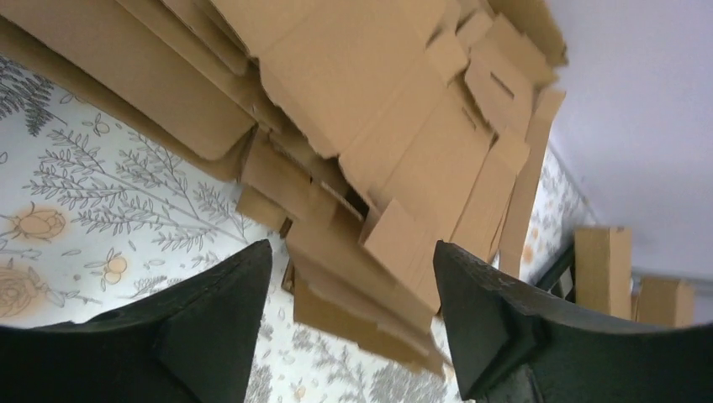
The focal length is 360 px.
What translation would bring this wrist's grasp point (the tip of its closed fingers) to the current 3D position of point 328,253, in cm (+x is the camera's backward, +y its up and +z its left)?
(-13.4, -1.9, 2.1)

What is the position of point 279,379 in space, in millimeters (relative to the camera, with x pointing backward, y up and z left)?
(-288, -140, 63)

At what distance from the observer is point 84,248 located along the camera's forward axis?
0.213m

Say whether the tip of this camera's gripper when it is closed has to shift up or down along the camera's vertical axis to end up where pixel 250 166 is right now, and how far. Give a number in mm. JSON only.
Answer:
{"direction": "up", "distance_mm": 44}

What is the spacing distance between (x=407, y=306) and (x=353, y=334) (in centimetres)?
7.4

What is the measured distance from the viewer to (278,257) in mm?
289

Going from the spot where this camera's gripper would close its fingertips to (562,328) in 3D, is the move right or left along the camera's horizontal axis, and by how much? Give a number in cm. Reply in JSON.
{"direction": "right", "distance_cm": 3.5}

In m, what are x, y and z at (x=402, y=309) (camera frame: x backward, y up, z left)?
(-0.324, -0.094, -0.040)

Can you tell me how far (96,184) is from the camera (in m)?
0.217

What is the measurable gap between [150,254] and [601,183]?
0.696m

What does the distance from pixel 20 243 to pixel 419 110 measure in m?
0.313

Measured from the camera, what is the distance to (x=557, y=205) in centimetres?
59.0

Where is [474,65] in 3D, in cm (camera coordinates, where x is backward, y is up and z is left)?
(-42.0, 16.4, -13.6)

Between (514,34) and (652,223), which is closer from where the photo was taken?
(514,34)

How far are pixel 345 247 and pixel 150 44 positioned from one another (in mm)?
191

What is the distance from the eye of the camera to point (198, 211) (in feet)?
0.830

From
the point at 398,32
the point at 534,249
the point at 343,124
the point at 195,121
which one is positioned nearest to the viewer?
the point at 195,121

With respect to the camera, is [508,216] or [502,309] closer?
[502,309]

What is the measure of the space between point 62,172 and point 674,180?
75.0cm

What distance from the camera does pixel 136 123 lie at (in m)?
0.197

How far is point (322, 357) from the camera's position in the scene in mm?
314

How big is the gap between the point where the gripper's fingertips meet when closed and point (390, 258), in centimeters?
12.3

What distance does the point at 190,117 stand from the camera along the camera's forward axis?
217 mm

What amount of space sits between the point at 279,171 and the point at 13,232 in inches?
5.92

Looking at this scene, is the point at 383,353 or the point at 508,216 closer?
the point at 383,353

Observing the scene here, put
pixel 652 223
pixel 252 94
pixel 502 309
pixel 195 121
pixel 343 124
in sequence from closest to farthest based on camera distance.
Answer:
pixel 502 309 → pixel 195 121 → pixel 252 94 → pixel 343 124 → pixel 652 223

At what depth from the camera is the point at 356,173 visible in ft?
0.949
